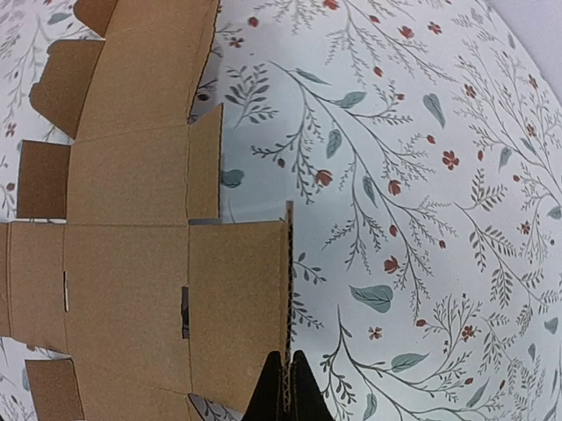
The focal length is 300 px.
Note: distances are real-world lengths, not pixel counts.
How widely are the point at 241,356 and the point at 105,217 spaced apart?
0.383 feet

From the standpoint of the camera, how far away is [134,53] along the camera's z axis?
0.581ft

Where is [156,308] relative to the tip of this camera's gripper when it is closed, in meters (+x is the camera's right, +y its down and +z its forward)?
(-0.074, 0.005, 0.064)

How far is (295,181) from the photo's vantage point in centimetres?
20.0

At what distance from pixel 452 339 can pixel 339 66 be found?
23.6 centimetres

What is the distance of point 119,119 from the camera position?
0.562 feet

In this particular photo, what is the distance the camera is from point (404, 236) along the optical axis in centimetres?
20.2

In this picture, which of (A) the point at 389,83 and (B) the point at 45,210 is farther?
(A) the point at 389,83

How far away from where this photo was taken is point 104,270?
16.2cm

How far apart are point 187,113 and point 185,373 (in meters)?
0.15

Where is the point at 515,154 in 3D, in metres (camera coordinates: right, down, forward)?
(0.223, -0.052, 0.224)

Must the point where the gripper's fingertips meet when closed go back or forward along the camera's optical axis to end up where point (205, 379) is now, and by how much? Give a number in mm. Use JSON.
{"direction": "forward", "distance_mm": 55}

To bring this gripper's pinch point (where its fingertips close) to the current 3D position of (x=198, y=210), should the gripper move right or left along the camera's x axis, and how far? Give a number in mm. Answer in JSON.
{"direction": "left", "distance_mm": 46}

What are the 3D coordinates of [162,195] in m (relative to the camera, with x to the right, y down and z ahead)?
(-0.069, -0.008, 0.163)

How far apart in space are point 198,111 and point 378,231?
0.500 ft

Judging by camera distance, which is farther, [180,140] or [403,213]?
[403,213]

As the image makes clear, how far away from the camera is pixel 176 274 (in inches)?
6.20

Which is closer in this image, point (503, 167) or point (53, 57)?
point (53, 57)

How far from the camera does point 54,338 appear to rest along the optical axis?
15.9 centimetres

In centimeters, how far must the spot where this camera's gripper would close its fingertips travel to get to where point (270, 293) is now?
4.6

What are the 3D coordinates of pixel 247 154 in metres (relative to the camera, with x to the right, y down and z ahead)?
(-0.024, -0.036, 0.199)

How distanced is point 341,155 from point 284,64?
8.4cm

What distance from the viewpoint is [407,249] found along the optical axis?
20.1cm

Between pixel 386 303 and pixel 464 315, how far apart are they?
0.08 meters

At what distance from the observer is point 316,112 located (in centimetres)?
20.8
